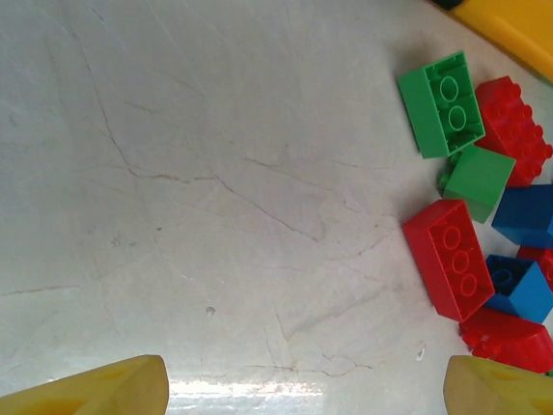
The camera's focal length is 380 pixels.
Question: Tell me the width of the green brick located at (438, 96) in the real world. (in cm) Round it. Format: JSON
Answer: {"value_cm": 4}

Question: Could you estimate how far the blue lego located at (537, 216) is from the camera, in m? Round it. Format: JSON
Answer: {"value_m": 0.23}

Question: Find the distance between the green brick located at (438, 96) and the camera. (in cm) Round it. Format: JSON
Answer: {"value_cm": 20}

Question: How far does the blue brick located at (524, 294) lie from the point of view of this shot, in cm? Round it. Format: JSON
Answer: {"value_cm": 23}

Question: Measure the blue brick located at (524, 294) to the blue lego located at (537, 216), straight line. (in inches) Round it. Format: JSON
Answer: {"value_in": 2}

